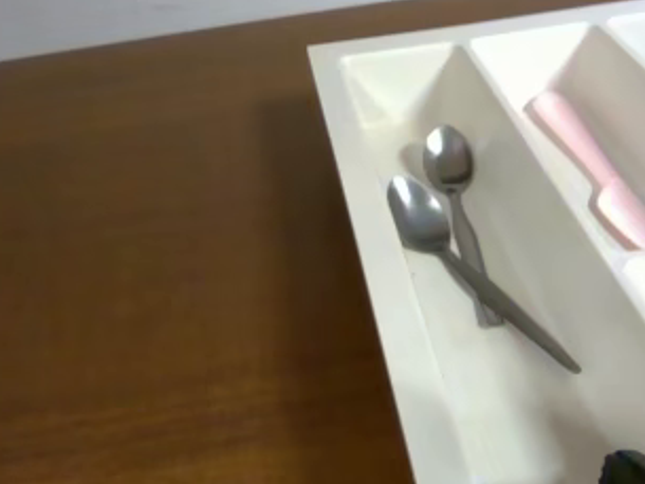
Question: What's the distance between the spot at pixel [244, 39] and the spot at pixel [117, 108], in millimetres?
Answer: 132 mm.

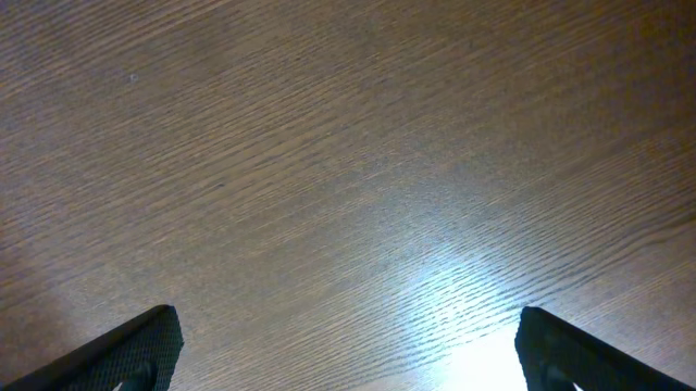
Question: What's the distance between the spot at pixel [30, 324] and the spot at pixel [338, 324], in millimetres?
Answer: 191 mm.

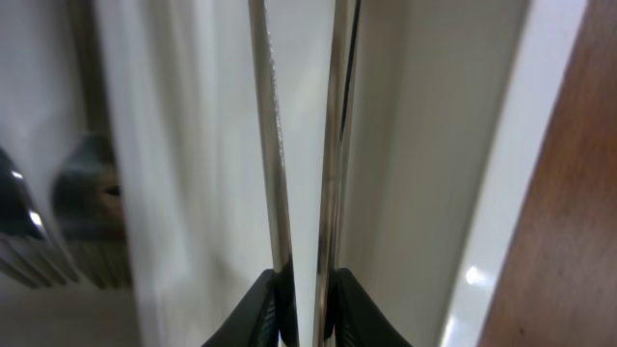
Question: What's the distance between the spot at pixel [42, 253] and the spot at pixel [145, 125], in millimetres?
Answer: 67 mm.

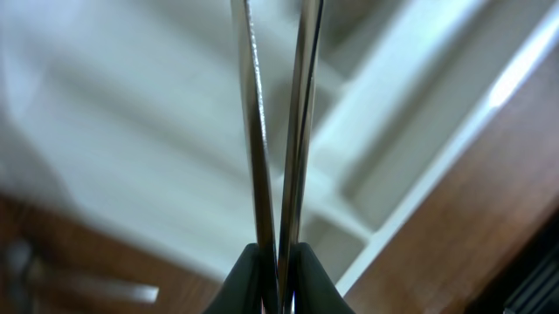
Question: What's the distance between the spot at pixel [158, 258] and the spot at pixel [237, 150], in millimetres?
Answer: 134 mm.

